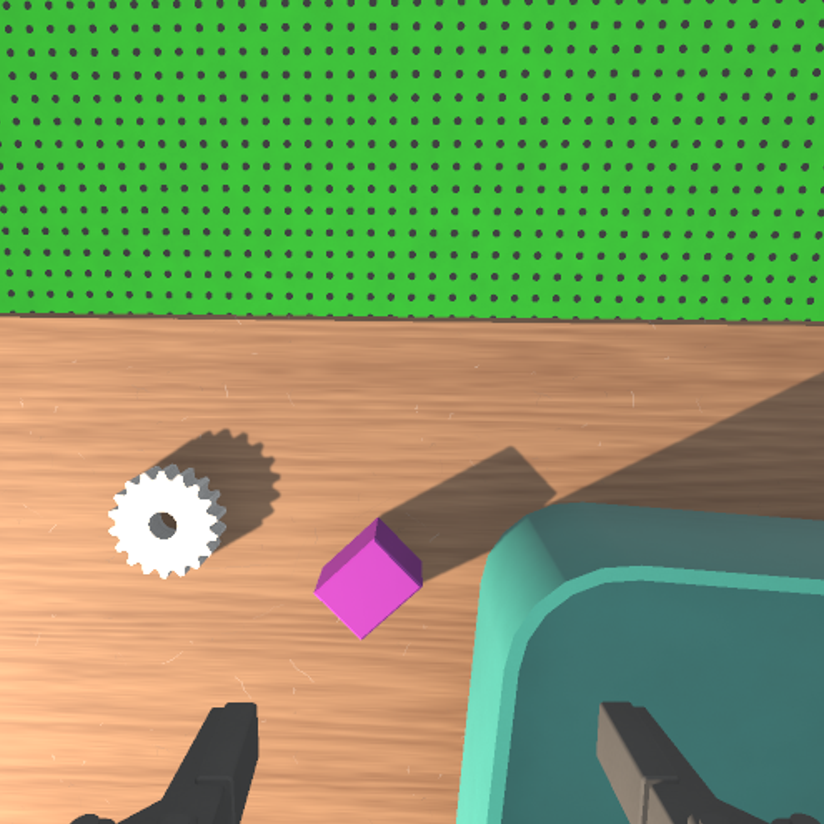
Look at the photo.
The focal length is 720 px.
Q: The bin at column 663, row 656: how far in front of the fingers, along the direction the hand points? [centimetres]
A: Around 15.2 centimetres.
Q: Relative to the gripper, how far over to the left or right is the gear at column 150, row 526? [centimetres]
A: Left: 11.0 centimetres.
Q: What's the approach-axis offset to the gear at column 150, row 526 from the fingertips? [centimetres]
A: Around 15.1 centimetres.
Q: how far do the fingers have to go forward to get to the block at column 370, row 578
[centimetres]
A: Around 12.7 centimetres.
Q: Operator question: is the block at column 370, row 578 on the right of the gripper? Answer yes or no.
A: No.
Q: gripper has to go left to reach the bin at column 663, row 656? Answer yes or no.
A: No.
